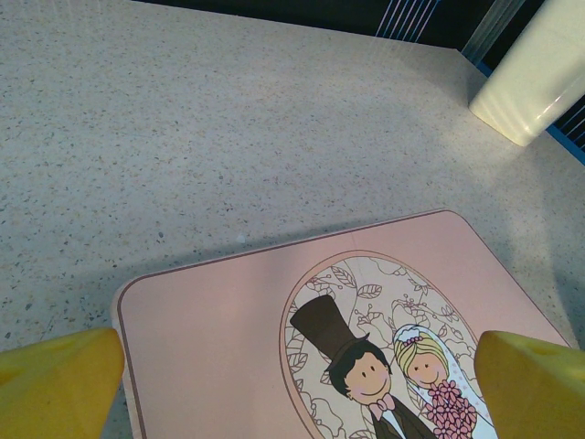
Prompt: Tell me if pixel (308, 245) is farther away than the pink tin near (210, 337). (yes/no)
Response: yes

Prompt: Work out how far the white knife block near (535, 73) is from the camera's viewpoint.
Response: 52.1 cm

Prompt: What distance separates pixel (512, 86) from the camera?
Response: 54.8 cm

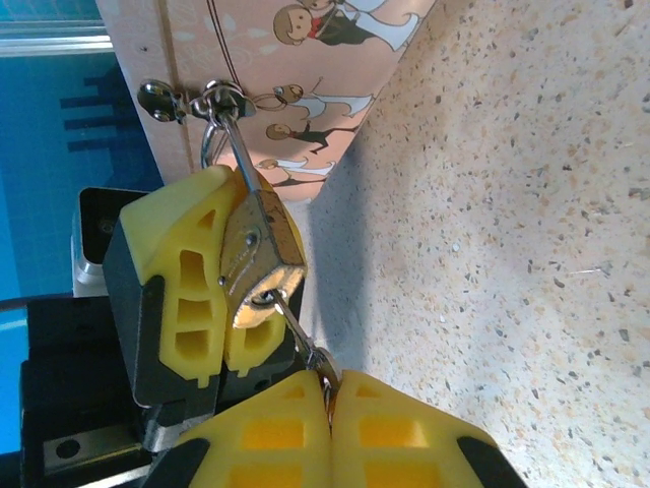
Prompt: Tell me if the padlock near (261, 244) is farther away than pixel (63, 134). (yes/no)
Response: no

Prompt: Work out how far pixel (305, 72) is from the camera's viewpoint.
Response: 13.0 cm

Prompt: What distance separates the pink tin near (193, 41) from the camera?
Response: 11.0 cm

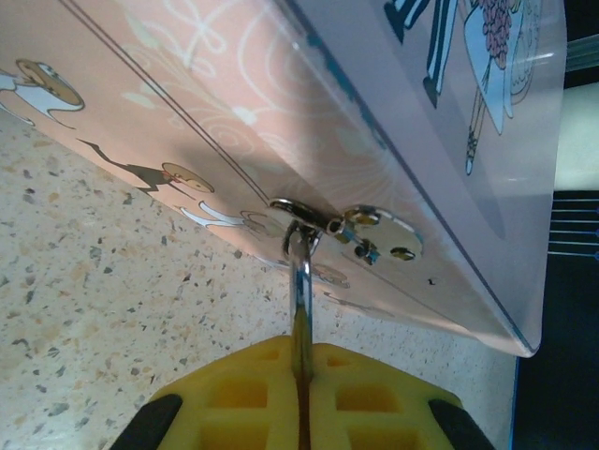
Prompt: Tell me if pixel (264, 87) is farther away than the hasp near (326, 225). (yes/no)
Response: no

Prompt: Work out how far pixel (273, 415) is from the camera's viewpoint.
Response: 5.8 cm

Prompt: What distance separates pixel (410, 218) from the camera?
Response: 6.3 cm

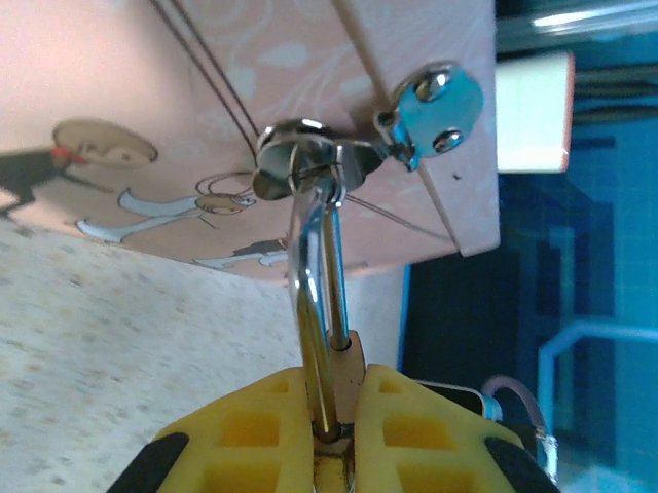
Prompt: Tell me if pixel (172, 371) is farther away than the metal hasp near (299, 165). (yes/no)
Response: yes

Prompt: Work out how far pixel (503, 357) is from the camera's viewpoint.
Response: 61.3 cm

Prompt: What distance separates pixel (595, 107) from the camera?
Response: 49.4 cm

